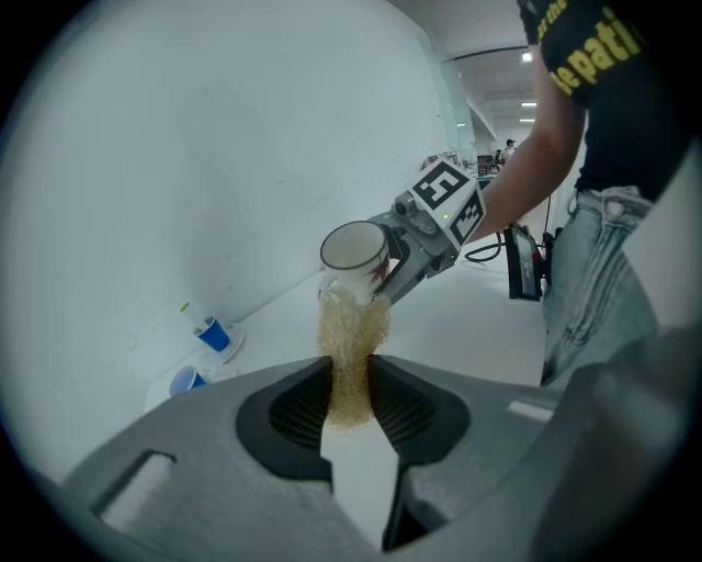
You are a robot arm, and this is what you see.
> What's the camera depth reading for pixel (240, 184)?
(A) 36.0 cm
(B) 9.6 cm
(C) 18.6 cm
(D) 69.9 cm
(A) 36.0 cm
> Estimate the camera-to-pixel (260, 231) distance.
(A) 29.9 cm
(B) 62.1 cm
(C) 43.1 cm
(C) 43.1 cm
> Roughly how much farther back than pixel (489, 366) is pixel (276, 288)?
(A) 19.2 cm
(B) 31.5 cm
(B) 31.5 cm
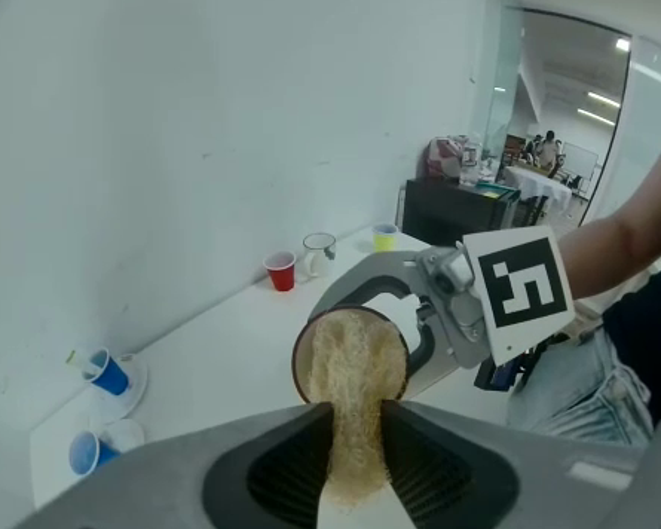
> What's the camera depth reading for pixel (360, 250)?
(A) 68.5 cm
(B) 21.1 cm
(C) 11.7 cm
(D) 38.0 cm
(A) 68.5 cm
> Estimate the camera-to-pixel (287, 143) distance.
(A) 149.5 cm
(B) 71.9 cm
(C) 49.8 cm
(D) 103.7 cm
(C) 49.8 cm
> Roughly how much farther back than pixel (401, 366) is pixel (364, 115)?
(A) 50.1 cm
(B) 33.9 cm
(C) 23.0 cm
(A) 50.1 cm
